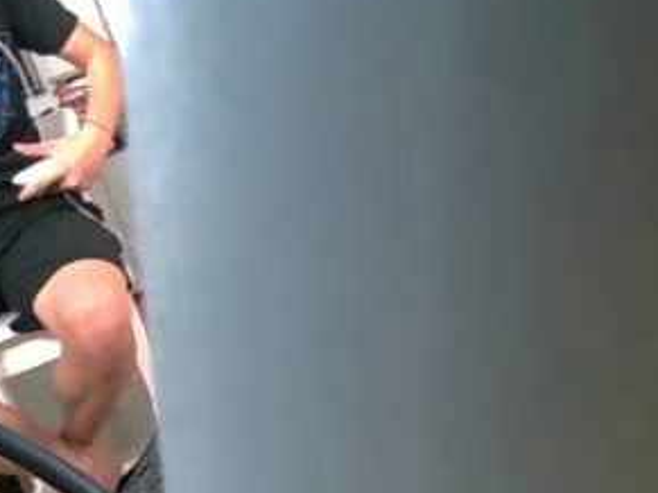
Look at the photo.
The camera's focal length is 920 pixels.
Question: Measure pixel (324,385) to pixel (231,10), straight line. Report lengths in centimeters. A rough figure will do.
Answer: approx. 2 centimeters

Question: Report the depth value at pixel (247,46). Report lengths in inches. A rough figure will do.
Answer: approx. 2 inches

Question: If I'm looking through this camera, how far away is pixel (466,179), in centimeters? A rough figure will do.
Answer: approx. 4 centimeters

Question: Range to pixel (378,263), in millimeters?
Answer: approx. 46 millimeters

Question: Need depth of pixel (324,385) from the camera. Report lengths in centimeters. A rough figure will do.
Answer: approx. 5 centimeters

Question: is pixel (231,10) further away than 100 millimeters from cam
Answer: no

